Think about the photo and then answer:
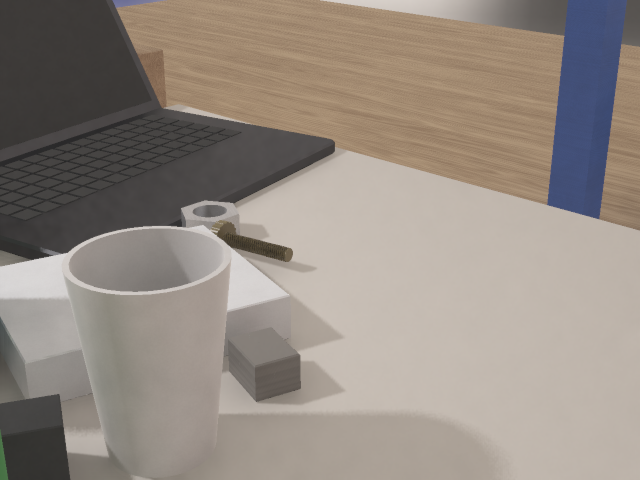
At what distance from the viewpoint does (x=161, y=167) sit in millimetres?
793

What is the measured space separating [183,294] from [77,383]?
0.132 meters

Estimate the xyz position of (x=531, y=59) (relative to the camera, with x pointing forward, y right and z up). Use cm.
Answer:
(454.8, 102.4, 87.4)

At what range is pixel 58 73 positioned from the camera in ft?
2.885

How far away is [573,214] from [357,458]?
1.176ft

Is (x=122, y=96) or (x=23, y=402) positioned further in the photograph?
(x=122, y=96)

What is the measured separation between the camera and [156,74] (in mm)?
3081

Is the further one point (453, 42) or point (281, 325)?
point (453, 42)

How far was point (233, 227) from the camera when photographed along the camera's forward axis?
65.7 cm

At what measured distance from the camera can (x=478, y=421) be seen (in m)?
0.469

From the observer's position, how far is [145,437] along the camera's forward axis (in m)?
0.416

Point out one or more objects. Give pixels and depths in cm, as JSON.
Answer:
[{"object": "cup", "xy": [153, 341], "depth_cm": 39.1}, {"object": "block", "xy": [264, 364], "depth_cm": 47.8}]

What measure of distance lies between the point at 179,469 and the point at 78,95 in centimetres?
54.7

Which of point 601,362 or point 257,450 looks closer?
point 257,450

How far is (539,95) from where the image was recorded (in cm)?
391.2

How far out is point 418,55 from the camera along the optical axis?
463.1 cm

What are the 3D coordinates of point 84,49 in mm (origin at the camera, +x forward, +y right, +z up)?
(911, -228, 185)

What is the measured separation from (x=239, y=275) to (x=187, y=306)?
0.170 m
